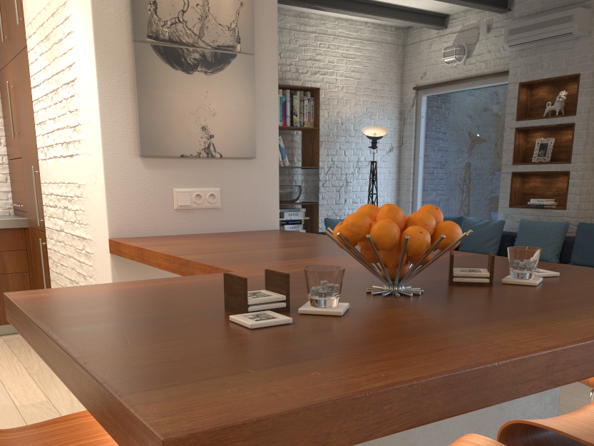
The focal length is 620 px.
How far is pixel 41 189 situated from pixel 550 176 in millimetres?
4929

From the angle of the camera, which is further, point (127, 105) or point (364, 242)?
point (127, 105)

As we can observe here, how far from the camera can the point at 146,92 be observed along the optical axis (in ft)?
10.4

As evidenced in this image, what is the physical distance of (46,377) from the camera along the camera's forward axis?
3.77m

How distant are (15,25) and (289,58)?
3.55m

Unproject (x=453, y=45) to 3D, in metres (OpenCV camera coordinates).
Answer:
(1.79, -1.99, 7.66)

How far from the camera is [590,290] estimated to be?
1.61m

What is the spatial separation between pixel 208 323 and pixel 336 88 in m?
6.95

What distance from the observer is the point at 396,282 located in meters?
1.55

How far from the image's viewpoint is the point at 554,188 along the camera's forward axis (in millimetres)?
6595

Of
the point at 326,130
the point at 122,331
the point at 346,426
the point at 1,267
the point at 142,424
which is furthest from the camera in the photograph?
the point at 326,130

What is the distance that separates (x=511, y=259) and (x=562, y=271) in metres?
0.33

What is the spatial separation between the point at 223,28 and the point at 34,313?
2366mm

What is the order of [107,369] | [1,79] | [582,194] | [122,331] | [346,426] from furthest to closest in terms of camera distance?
[582,194], [1,79], [122,331], [107,369], [346,426]

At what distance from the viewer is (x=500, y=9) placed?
702 cm

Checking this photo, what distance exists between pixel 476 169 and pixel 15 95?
16.5ft

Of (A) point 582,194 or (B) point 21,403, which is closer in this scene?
(B) point 21,403

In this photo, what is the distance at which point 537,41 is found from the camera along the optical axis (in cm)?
643

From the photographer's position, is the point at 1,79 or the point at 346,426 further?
the point at 1,79

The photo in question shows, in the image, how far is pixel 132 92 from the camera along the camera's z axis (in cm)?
317

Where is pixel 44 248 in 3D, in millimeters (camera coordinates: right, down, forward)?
(-1802, 183, 4458)

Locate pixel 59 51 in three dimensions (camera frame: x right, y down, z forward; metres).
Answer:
(-1.29, -0.92, 3.60)

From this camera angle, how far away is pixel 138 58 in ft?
10.3
